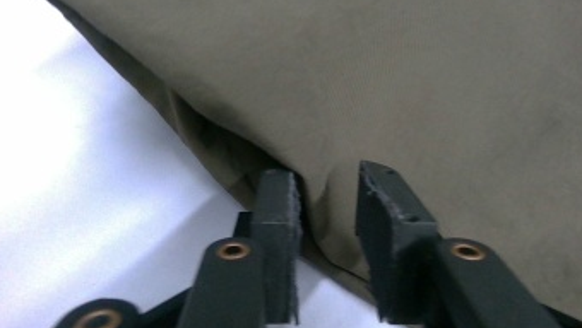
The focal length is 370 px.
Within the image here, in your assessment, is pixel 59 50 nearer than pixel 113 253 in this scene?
No

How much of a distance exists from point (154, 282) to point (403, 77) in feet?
0.425

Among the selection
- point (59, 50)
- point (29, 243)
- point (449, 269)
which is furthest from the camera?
point (59, 50)

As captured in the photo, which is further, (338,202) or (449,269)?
(338,202)

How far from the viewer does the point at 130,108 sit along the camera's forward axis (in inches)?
5.64

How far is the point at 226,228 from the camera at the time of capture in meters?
0.128

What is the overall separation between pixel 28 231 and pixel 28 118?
42 mm

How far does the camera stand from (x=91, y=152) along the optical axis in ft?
0.437

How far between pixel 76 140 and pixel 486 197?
6.43 inches

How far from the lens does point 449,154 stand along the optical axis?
15.8 centimetres

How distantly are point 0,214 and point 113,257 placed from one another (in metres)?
0.039

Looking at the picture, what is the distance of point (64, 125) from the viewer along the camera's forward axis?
0.135 m

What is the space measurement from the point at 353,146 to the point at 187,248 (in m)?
0.069

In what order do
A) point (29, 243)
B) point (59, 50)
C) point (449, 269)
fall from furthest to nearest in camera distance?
1. point (59, 50)
2. point (29, 243)
3. point (449, 269)

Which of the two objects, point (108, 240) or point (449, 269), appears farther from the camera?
point (108, 240)

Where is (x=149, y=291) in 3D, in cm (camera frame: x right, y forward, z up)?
(-4.5, 11.8, -4.1)

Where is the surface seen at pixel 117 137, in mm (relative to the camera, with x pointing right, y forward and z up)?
(-64, 137, 10)

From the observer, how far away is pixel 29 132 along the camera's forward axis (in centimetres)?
13.2

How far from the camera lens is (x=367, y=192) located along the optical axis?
0.297 feet

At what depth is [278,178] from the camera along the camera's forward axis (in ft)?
0.311

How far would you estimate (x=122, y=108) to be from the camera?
14.3cm

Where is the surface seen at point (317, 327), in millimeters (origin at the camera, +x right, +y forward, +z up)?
(9, 126, -56)

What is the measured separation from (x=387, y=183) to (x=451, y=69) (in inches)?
4.45
